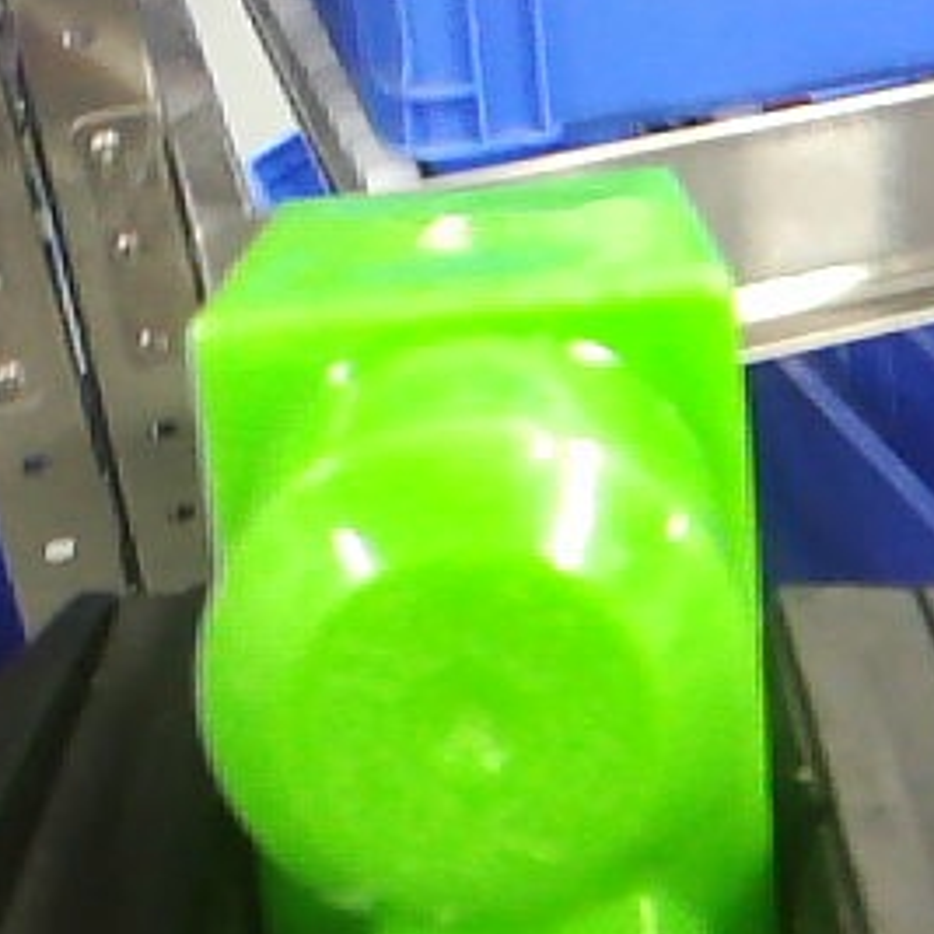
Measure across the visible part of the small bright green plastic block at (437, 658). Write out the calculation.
Real span: about 3.0 cm
Endpoints: (197, 671), (759, 643)
Span in pixels = sqrt((759 - 197)^2 + (671 - 643)^2) = 563 px
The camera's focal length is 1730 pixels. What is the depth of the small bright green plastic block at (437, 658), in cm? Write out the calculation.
Distance from the camera = focal length * real span / span in pixels = 1730 * 3.0 / 563 = 9.2 cm
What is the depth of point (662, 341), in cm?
9.8
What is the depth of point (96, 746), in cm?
9.8
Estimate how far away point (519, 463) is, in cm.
8.9
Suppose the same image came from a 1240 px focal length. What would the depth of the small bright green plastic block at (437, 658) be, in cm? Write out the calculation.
Distance from the camera = focal length * real span / span in pixels = 1240 * 3.0 / 563 = 6.6 cm
